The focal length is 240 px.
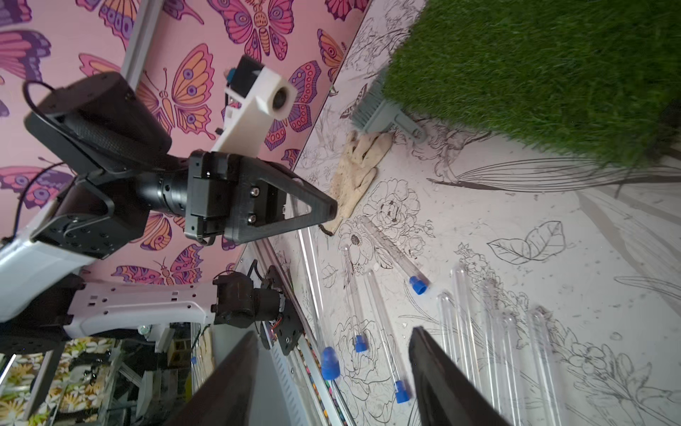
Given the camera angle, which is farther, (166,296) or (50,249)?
(166,296)

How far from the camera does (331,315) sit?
431mm

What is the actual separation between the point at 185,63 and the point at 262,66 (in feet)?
1.604

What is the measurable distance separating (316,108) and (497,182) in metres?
0.571

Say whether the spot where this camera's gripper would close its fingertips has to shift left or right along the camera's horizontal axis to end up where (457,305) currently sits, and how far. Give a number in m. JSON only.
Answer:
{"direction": "right", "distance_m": 0.143}

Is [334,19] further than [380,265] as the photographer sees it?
Yes

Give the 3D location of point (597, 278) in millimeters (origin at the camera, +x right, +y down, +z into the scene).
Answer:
(227, 57, 206)

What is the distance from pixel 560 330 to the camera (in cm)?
21.4

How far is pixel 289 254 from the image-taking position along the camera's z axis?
586mm

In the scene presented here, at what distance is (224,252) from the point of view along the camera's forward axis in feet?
2.583

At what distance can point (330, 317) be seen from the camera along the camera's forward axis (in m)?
0.431

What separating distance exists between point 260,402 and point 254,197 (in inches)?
20.63

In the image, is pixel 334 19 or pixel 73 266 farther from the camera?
pixel 334 19

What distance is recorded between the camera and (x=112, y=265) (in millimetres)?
647

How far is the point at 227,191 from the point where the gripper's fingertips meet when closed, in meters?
0.141

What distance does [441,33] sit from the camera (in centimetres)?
34.9

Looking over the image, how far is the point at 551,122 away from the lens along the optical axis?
0.234m

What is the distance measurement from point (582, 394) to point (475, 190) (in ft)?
0.640

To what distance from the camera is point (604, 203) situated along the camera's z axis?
21.4 centimetres

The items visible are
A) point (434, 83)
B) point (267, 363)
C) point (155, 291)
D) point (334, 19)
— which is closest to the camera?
point (434, 83)

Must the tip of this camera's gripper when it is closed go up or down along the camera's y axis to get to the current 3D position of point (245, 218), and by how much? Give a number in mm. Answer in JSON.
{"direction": "up", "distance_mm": 43}

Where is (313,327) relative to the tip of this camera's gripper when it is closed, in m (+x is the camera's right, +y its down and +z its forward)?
(-0.041, 0.161, 0.361)

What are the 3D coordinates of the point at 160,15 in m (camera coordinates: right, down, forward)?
(-0.356, -0.369, 0.488)

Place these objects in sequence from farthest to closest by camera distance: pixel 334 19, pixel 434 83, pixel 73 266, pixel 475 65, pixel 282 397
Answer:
pixel 334 19, pixel 282 397, pixel 434 83, pixel 475 65, pixel 73 266

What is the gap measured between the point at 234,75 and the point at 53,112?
4.82 inches

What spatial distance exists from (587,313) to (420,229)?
175 mm

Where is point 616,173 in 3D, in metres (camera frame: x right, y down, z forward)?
(0.252, -0.029, 0.213)
